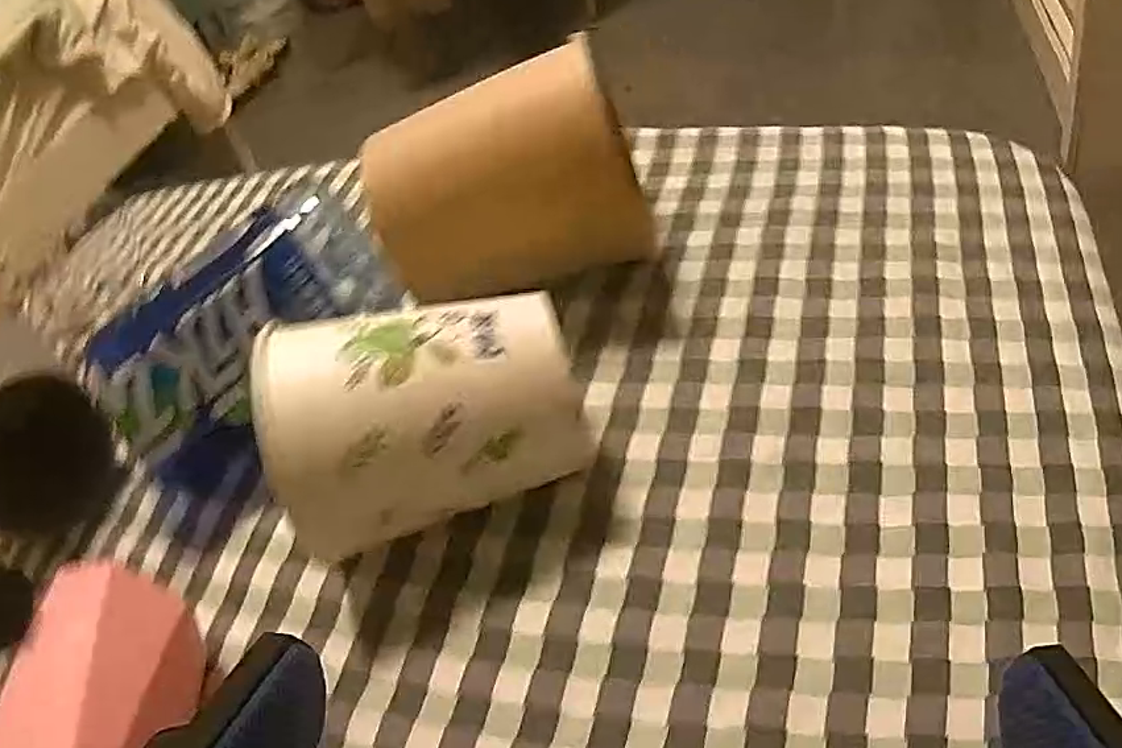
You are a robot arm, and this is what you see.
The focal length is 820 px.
the white cup how wide

About 5.6 cm, judging by the image.

How much distance separates the camera from the white cup?

It's roughly 19.5 cm from the lens.

